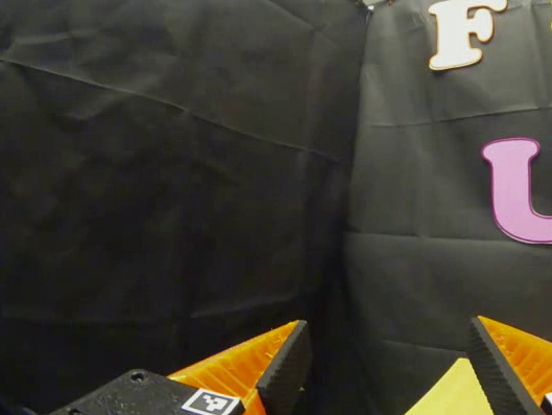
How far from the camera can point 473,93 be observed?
723 millimetres

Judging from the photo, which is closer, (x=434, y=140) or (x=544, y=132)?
(x=544, y=132)

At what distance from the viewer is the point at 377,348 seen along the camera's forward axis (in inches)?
34.57

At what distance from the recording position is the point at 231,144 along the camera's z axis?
607 millimetres

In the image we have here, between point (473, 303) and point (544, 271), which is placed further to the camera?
point (473, 303)

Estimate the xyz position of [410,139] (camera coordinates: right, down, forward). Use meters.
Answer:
(0.381, -0.220, 0.868)

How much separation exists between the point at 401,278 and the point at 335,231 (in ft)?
0.762

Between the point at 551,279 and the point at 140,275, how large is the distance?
81.4 cm

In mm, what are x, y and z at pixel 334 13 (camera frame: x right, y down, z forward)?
(141, -697, 878)

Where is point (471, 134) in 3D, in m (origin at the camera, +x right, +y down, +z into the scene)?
(0.498, -0.211, 0.725)

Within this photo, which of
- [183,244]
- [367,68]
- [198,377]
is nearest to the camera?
[198,377]

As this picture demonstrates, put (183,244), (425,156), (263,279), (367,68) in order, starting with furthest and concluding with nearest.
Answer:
(367,68)
(425,156)
(263,279)
(183,244)

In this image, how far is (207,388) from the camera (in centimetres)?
9.8

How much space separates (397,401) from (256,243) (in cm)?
76.8

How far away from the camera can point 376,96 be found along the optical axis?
987 millimetres

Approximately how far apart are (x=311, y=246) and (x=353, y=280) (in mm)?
242

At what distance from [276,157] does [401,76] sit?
0.568 m

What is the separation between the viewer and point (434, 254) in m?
0.774

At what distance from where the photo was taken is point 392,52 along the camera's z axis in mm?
962

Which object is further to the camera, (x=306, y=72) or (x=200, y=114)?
(x=306, y=72)

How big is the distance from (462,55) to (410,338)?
3.115 ft

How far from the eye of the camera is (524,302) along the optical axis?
590mm

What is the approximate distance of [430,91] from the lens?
834 mm
